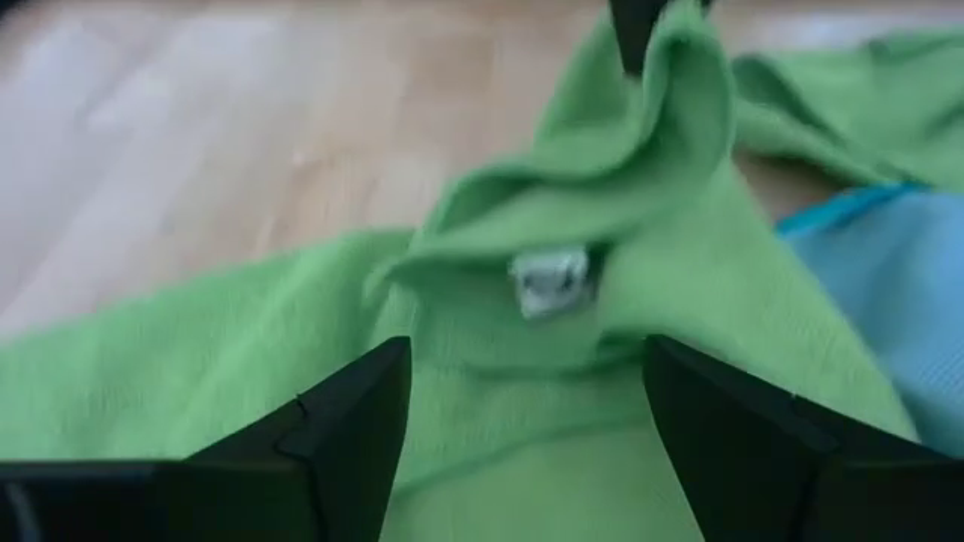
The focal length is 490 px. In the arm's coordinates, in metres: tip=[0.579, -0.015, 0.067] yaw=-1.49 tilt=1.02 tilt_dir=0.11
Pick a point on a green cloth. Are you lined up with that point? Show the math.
Green cloth: at (536, 465)
Where the gripper would land if lowered straight down: (527, 430)
Error right in the image: about 0.002 m
Error up in the image: about -0.010 m
Image right, in the arm's axes = (cos(yaw), sin(yaw)) = (cos(-1.49), sin(-1.49)) = (0.081, -0.997)
Image up, in the arm's axes = (-sin(yaw), cos(yaw)) = (0.997, 0.081)
Move = error right * image right + error up * image up = 0.002 * (0.081, -0.997) + (-0.010) * (0.997, 0.081) = (-0.010, -0.003) m
Goal = tip + move = (0.579, -0.015) + (-0.010, -0.003) = (0.569, -0.018) m
Length of the move = sqrt((-0.010)^2 + (-0.003)^2) = 0.010 m
Lined up (within 0.02 m)? 0.010 < 0.02, so yes
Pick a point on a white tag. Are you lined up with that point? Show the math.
White tag: at (550, 271)
Where the gripper would land if lowered straight down: (527, 430)
Error right in the image: about 0.007 m
Error up in the image: about 0.035 m
Image right, in the arm's axes = (cos(yaw), sin(yaw)) = (cos(-1.49), sin(-1.49)) = (0.081, -0.997)
Image up, in the arm's axes = (-sin(yaw), cos(yaw)) = (0.997, 0.081)
Move = error right * image right + error up * image up = 0.007 * (0.081, -0.997) + 0.035 * (0.997, 0.081) = (0.035, -0.004) m
Goal = tip + move = (0.579, -0.015) + (0.035, -0.004) = (0.614, -0.019) m
Length of the move = sqrt(0.035^2 + (-0.004)^2) = 0.035 m
Lined up (within 0.02 m)? 0.035 >= 0.02, so no
